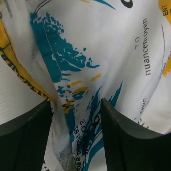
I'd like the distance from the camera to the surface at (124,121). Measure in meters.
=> Looks like 0.093 m.
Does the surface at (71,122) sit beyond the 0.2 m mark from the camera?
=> no
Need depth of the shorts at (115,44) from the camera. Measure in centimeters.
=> 13.6 cm.
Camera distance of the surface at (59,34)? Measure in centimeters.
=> The surface at (59,34) sits about 11.6 cm away.
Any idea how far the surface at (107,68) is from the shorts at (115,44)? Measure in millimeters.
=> Approximately 21 mm.
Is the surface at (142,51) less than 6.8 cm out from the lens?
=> no
